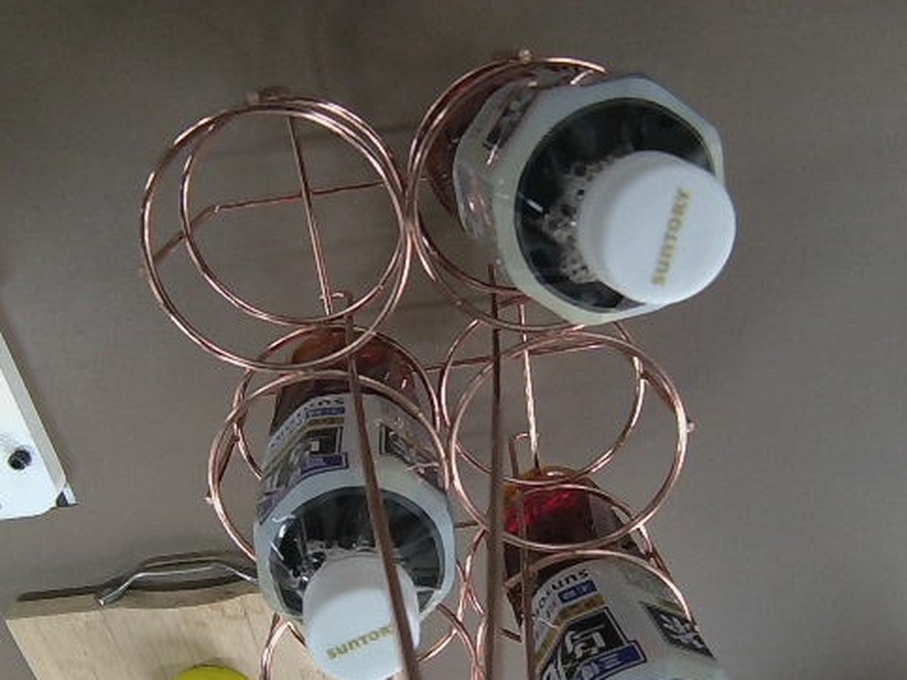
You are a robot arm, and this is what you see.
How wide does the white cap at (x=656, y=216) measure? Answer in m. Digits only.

0.039

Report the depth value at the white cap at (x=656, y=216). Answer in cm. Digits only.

21.6

